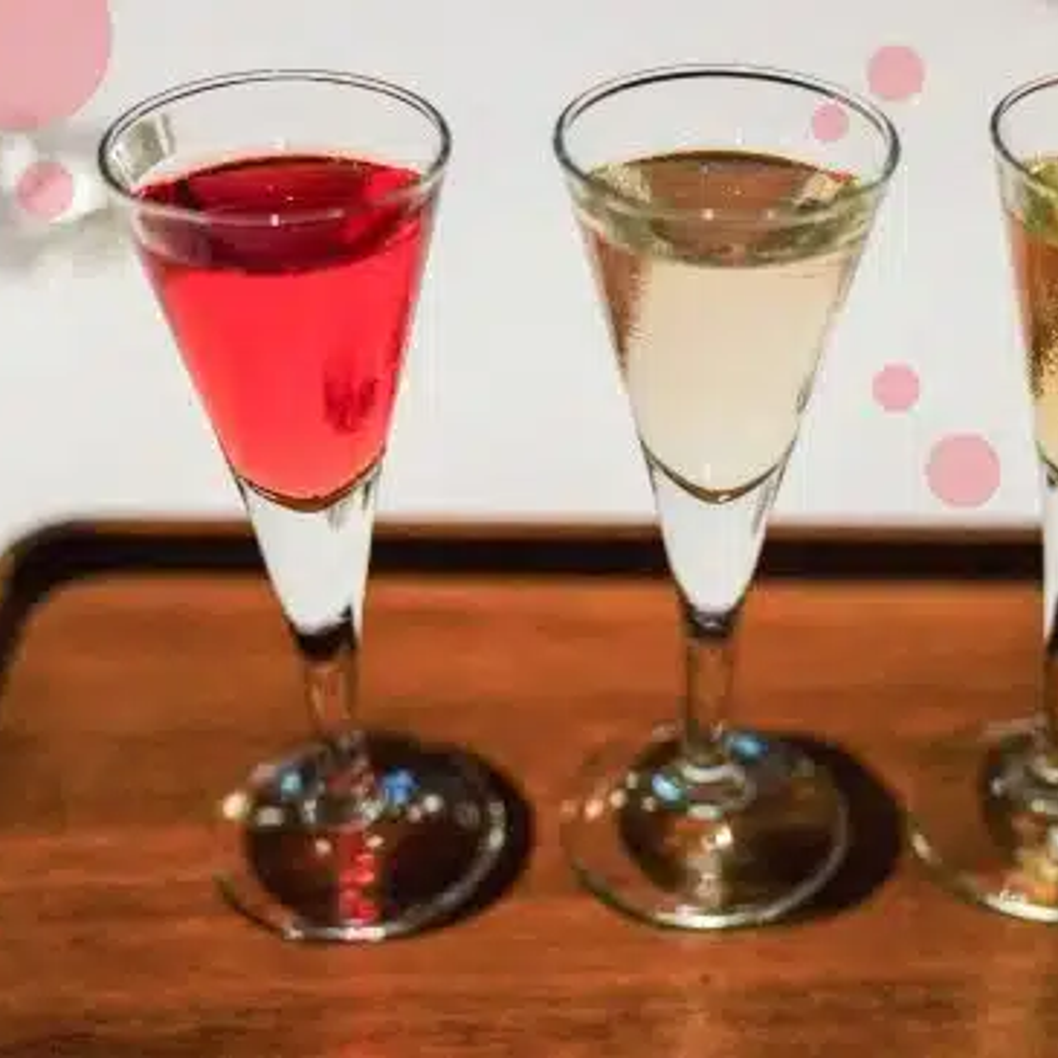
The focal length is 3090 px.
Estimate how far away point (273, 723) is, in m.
0.578
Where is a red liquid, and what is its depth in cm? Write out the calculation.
Position in the image: (291, 308)
Edge pixels: (276, 157), (314, 500)
Span in pixels = √((314 − 276)² + (500 − 157)²) = 345 px
True span ≈ 5.5 cm
Distance from the camera = focal length × true span ÷ span in pixels = 3090 × 5.5 ÷ 345 = 49.3 cm
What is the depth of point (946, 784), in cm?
57.2
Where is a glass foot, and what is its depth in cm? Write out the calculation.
Position in the image: (366, 847)
Edge pixels: (218, 876), (505, 818)
Span in pixels = √((505 − 218)² + (876 − 818)²) = 293 px
True span ≈ 5.3 cm
Distance from the camera = focal length × true span ÷ span in pixels = 3090 × 5.3 ÷ 293 = 55.9 cm
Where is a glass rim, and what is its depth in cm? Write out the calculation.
Position in the image: (273, 215)
Edge pixels: (97, 152), (450, 140)
Span in pixels = √((450 − 97)² + (152 − 140)²) = 353 px
True span ≈ 5.6 cm
Distance from the camera = focal length × true span ÷ span in pixels = 3090 × 5.6 ÷ 353 = 49.0 cm
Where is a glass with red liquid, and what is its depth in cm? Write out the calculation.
Position in the image: (302, 453)
Edge pixels: (268, 71), (363, 940)
Span in pixels = √((363 − 268)² + (940 − 71)²) = 874 px
True span ≈ 14.7 cm
Distance from the camera = focal length × true span ÷ span in pixels = 3090 × 14.7 ÷ 874 = 52.0 cm
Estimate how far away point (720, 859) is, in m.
0.556
